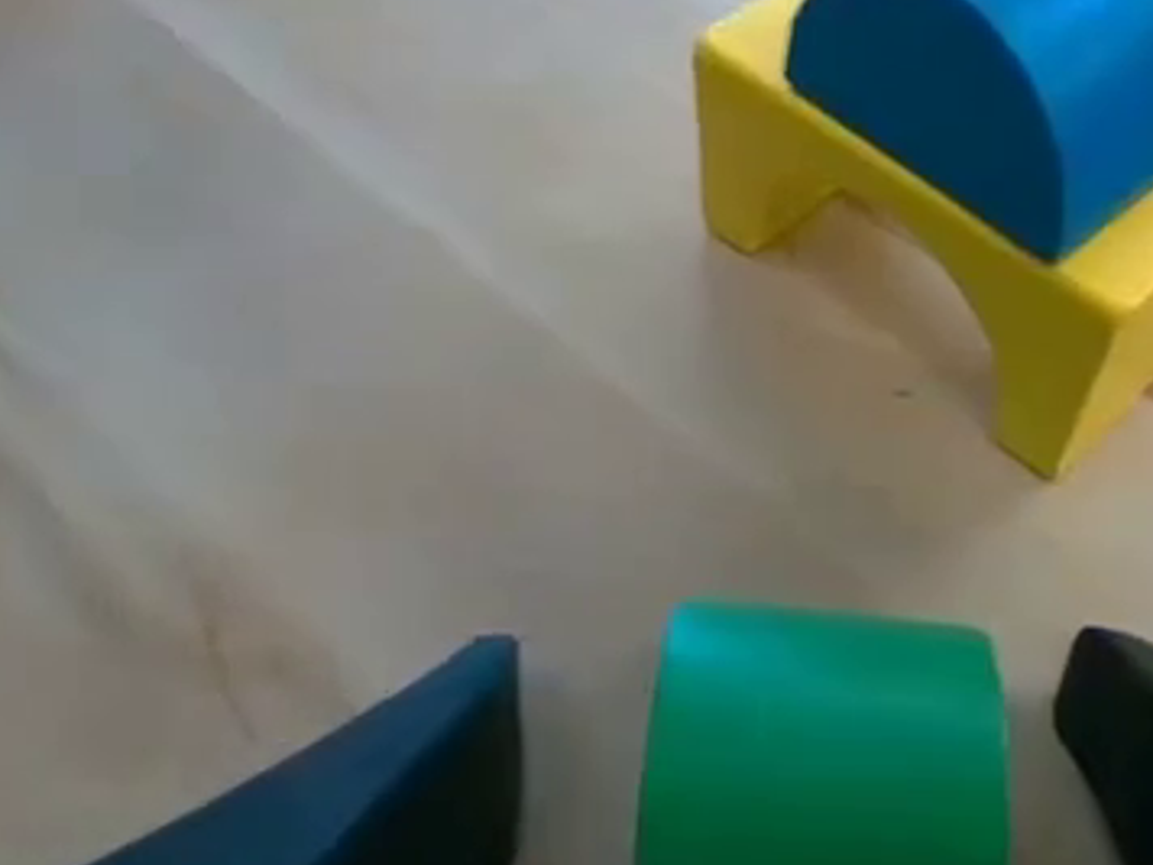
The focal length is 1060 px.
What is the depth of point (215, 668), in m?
0.107
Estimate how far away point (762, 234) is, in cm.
13.1
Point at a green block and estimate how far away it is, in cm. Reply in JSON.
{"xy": [824, 772], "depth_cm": 7.9}
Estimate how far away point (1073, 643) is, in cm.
10.7
